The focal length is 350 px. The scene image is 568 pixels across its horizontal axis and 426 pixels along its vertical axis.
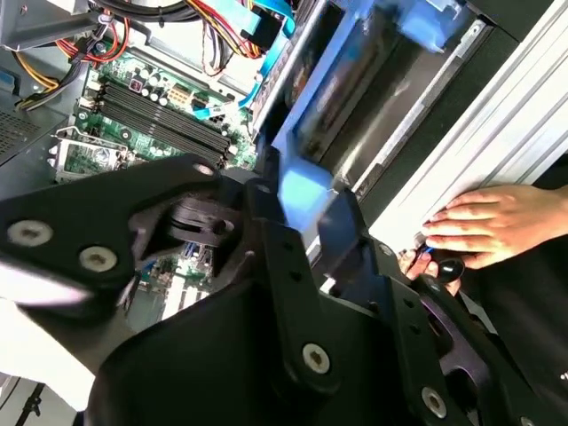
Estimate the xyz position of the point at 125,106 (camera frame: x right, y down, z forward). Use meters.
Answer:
(-0.156, -0.105, 0.347)

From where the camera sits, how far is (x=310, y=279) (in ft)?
0.274

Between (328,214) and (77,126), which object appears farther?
(77,126)

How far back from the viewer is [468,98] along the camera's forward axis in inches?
8.09

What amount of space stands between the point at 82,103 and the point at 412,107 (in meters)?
0.295

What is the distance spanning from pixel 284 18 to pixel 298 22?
21 mm

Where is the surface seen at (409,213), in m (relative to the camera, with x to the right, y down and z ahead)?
(0.168, 0.003, 0.465)

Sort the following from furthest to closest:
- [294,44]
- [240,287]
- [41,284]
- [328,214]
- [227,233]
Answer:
[294,44]
[328,214]
[227,233]
[240,287]
[41,284]

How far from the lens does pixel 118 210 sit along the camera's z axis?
0.254ft

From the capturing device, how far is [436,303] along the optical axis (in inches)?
4.32

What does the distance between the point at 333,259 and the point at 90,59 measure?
29.2 centimetres

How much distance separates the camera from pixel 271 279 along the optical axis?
7.8cm

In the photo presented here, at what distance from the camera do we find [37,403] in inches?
49.78

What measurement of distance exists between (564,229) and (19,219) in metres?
0.534

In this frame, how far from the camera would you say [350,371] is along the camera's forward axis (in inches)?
2.93

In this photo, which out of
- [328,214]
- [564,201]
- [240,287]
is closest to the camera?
[240,287]

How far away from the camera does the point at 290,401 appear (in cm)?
6.1

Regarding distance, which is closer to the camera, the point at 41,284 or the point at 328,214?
the point at 41,284

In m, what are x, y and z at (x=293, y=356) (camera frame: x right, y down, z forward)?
(0.002, 0.026, 0.063)

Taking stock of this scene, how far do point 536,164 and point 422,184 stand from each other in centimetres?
14.2

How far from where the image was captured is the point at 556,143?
0.417 meters

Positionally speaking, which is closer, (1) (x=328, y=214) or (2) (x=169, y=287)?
(1) (x=328, y=214)

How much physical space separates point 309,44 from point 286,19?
5.3 centimetres
